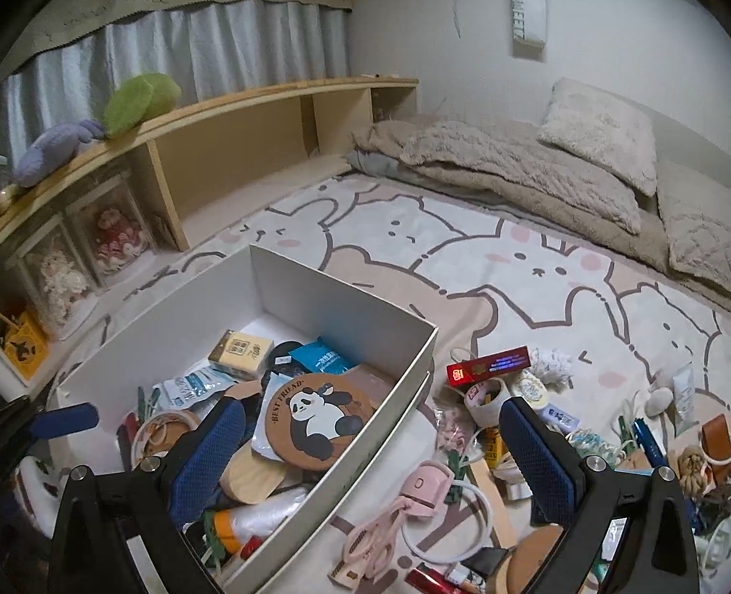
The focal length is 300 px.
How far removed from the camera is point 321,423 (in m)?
0.244

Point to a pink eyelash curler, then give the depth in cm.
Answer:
[419,488], 22.1 cm

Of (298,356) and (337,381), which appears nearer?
(337,381)

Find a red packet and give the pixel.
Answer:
(488,367)

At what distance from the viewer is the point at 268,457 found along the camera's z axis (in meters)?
0.218

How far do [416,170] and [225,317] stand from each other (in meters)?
0.624

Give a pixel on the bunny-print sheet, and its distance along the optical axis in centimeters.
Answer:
(517, 280), 47.5 centimeters

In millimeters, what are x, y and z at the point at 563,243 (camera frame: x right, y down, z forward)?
(434, -123, 551)

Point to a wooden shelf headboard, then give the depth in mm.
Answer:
(235, 134), 767 mm

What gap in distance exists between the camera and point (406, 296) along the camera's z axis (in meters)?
0.471

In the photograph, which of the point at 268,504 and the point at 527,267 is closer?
the point at 268,504

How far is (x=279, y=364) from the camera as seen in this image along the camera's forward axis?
332 millimetres

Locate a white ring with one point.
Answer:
(448, 528)

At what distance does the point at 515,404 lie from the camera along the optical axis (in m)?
0.096

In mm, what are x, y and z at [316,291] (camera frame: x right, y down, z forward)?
(-54, -6, 334)

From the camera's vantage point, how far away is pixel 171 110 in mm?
420

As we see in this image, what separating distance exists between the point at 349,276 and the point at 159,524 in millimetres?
480

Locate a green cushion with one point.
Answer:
(137, 99)

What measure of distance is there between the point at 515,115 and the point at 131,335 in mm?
1242

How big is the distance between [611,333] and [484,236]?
32.4 centimetres

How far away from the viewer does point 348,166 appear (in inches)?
35.02

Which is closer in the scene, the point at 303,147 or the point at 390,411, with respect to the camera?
the point at 390,411

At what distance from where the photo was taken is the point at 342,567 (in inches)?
6.71
